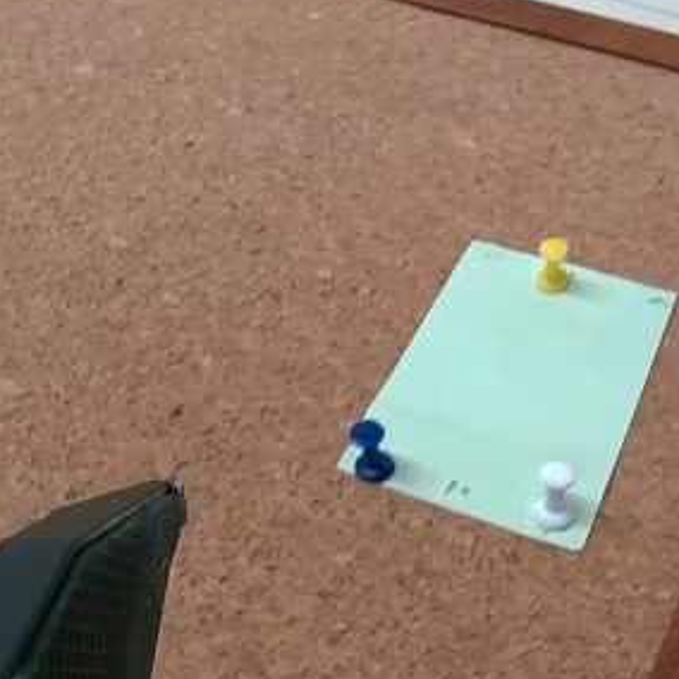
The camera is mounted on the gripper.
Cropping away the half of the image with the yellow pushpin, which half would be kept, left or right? left
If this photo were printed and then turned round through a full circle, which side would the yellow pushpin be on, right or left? right
